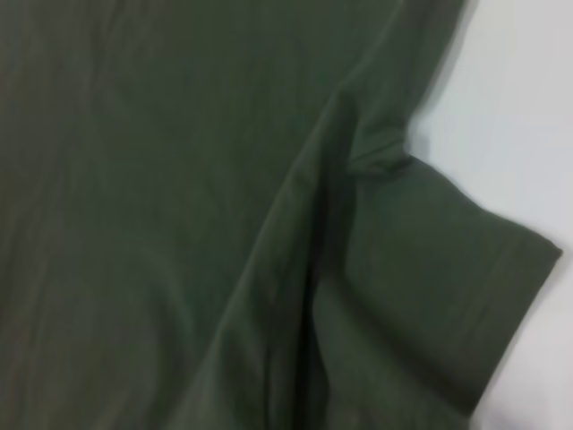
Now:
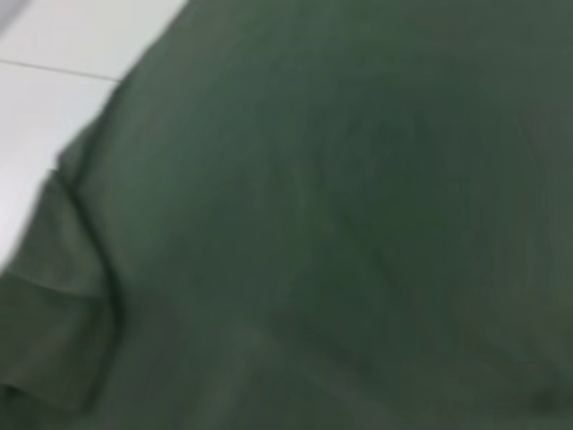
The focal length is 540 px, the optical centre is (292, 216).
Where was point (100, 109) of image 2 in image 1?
out of view
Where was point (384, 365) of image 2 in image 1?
[169, 211]
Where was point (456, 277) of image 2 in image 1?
[225, 109]
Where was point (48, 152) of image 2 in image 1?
out of view
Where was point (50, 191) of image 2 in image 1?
out of view
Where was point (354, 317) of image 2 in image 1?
[137, 177]
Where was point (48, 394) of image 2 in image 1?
out of view
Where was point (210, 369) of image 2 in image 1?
[15, 276]
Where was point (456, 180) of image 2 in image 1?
[217, 19]
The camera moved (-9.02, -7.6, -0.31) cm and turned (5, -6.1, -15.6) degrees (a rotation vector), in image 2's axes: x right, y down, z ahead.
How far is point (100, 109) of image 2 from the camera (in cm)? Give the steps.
In image 1: out of view, so can't triangulate
Estimated depth ~ 57.1 cm
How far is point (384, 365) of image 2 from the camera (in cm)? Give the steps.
In image 1: (169, 211)
Lens distortion: small
With the camera's turn undone = (169, 211) rotated by (-5, 6.1, 15.6) degrees = (227, 233)
Parallax in x = 227 - 384 = -157 px
Pixels from centre = 227 - 292 = -65 px
Depth = (focal length * move right - pixels from centre * move ahead) / parallax = (540 * (-9.02) - (-65) * (-0.31)) / (-157) = (-4870.8 - 20.15) / (-157) = -4890.95 / (-157) = 31.2 cm
